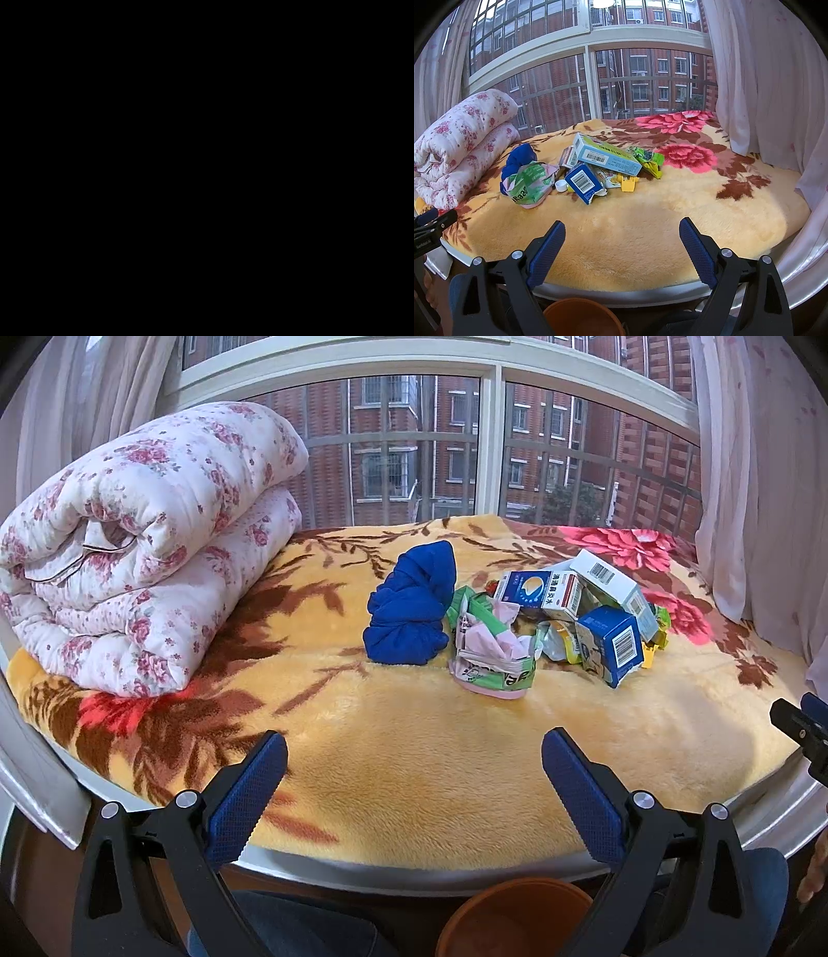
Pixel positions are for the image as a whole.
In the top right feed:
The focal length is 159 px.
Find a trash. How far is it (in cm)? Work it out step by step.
Position in the image: (582, 168)
Opposite edges: (572, 169), (595, 195)
Apparent span = sqrt((595 - 572)**2 + (195 - 169)**2) = 35 px
True span ~ 6.4 cm
Depth = focal length * true span / apparent span = 159 * 6.4 / 35 = 29.1 cm
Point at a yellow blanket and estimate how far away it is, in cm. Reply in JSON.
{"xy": [646, 245], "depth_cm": 21.3}
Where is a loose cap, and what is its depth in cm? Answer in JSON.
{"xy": [561, 186], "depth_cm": 35.3}
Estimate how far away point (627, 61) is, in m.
0.658
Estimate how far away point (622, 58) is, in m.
0.643
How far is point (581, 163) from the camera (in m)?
0.286
